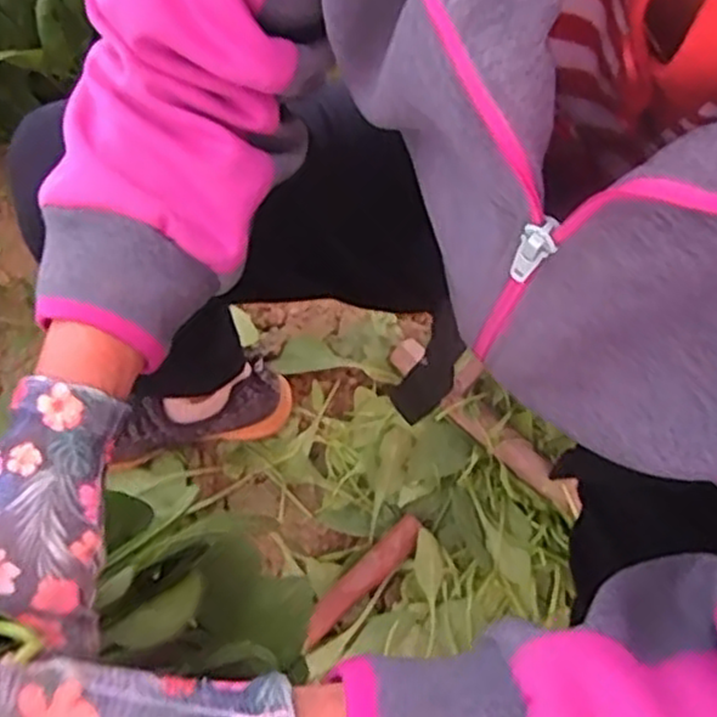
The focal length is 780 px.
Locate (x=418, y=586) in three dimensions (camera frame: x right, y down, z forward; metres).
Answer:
(0.055, 0.206, 0.722)

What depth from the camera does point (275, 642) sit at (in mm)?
522

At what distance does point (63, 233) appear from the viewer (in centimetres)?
34.1

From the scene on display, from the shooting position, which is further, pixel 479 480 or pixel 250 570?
pixel 479 480

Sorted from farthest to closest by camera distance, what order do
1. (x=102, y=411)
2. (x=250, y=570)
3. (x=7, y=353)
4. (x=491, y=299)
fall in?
(x=7, y=353)
(x=250, y=570)
(x=102, y=411)
(x=491, y=299)

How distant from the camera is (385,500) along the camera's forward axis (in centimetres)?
76.8

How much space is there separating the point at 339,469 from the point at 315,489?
0.03m

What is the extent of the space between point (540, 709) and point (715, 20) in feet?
0.65

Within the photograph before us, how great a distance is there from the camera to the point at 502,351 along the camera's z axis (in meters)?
0.30

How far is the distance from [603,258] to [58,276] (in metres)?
0.23

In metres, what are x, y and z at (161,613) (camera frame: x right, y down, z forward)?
(-0.094, 0.121, 0.384)

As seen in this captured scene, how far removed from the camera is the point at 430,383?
1.693ft

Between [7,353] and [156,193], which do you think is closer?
[156,193]

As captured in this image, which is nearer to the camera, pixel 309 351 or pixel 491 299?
pixel 491 299

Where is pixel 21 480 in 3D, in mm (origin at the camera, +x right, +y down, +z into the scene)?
(-129, 46, 304)

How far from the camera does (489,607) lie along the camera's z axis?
0.71 metres

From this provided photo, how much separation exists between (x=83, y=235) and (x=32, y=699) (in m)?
0.19

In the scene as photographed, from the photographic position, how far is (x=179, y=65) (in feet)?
1.08

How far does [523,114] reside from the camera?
178 mm

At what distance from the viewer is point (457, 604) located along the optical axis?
712mm

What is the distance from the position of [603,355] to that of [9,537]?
0.22m

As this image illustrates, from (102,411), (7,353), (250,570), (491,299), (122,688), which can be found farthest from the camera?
(7,353)

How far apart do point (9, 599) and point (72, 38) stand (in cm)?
64.9
